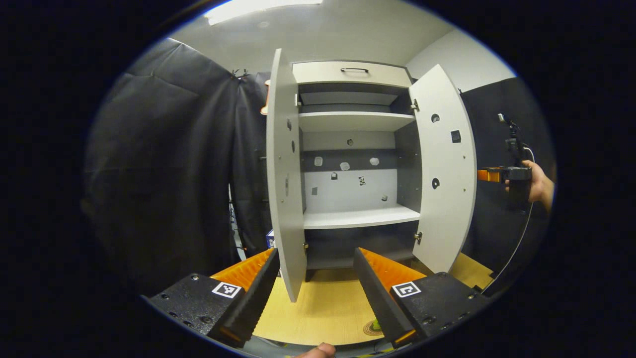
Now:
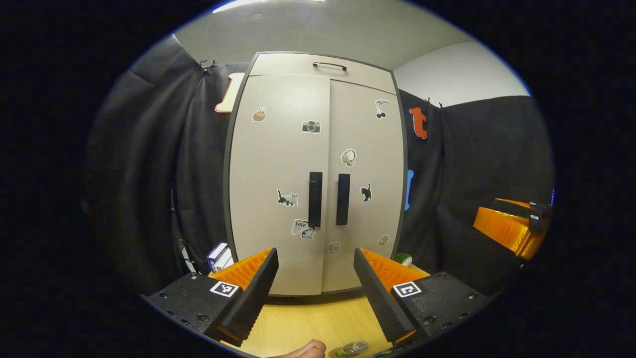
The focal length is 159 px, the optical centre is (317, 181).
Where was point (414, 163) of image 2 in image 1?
hidden
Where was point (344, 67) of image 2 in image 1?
[366, 70]
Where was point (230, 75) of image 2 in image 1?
[266, 82]
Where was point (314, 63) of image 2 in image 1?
[341, 69]
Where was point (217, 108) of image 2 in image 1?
[263, 111]
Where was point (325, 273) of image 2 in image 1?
hidden
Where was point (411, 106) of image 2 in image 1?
hidden
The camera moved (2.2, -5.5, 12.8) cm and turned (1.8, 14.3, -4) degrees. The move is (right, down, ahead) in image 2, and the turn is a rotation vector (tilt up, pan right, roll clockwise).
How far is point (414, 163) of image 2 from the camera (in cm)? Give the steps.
Match in image 1: hidden, so can't triangulate
Depth by eye ≈ 84.8 cm
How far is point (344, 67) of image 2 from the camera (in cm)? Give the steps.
Match in image 1: (366, 70)
Lens distortion: too large to triangulate
Depth by eye ≈ 40.1 cm
